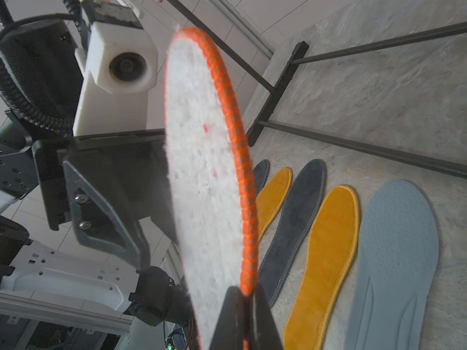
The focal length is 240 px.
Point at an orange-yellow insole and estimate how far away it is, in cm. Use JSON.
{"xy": [334, 232], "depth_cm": 34.6}
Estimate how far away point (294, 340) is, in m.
0.324
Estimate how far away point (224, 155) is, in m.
0.091
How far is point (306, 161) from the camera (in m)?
0.472
